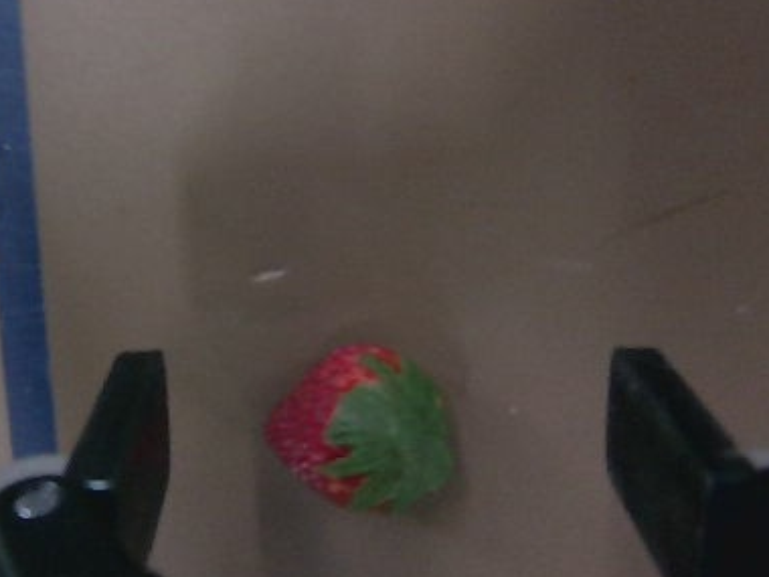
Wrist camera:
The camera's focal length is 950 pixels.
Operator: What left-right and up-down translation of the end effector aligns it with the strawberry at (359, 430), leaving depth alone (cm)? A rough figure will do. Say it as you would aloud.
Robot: left zero centimetres / down two centimetres
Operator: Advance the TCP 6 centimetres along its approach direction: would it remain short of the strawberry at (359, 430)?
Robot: no
